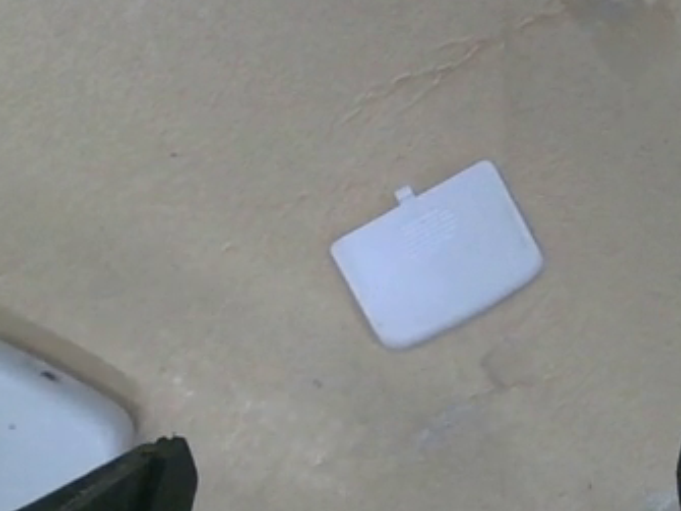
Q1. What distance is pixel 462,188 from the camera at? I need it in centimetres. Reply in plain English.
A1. Measured from the camera, pixel 462,188 is 23.1 cm away.

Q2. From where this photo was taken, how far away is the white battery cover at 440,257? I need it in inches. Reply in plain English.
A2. In this image, the depth of the white battery cover at 440,257 is roughly 9.2 in.

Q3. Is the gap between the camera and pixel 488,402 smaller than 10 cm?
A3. nope

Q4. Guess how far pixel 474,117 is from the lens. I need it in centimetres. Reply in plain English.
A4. Seen from the camera, pixel 474,117 lies at a depth of 23.1 cm.

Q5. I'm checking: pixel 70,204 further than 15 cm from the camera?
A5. yep

